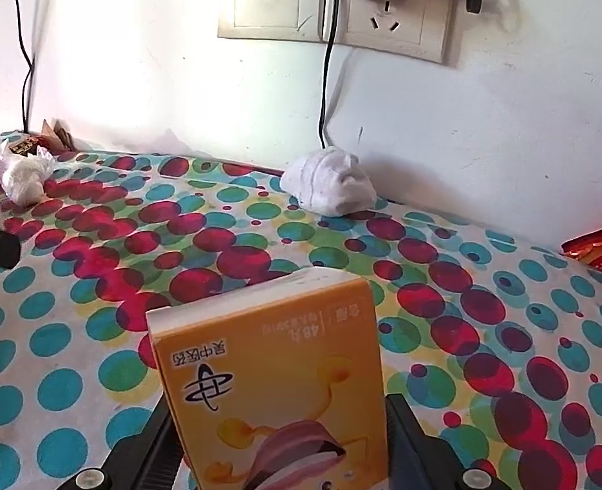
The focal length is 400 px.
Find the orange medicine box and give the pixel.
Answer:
[278,430]

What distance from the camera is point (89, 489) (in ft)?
0.195

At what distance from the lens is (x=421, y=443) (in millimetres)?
87

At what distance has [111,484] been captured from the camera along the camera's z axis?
6.4 centimetres

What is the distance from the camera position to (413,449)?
0.281 feet
